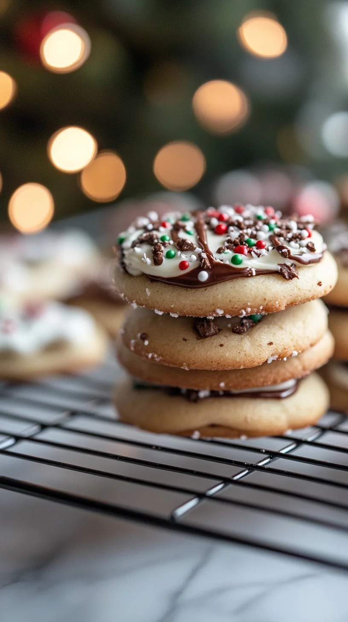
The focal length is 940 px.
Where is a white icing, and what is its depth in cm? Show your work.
Pixel: (214, 242)
Endpoints: (123, 253), (322, 244)
Size in the image = √((322 - 123)² + (253 - 244)²) = 199 px
Physical size ≈ 6.3 cm
Distance from the camera = focal length × physical size / size in the image = 940 × 6.3 / 199 = 29.8 cm
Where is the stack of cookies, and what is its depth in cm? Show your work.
Pixel: (224, 323)
Endpoints: (210, 435), (236, 205)
Size in the image = √((236 - 210)² + (435 - 205)²) = 231 px
Physical size ≈ 7.5 cm
Distance from the camera = focal length × physical size / size in the image = 940 × 7.5 / 231 = 30.5 cm
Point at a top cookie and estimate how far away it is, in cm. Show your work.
Pixel: (224, 261)
Endpoints: (119, 263), (332, 261)
Size in the image = √((332 - 119)² + (263 - 261)²) = 213 px
Physical size ≈ 6.7 cm
Distance from the camera = focal length × physical size / size in the image = 940 × 6.7 / 213 = 29.6 cm
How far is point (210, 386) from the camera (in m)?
0.31
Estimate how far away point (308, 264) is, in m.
0.30
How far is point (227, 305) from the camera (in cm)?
28.9
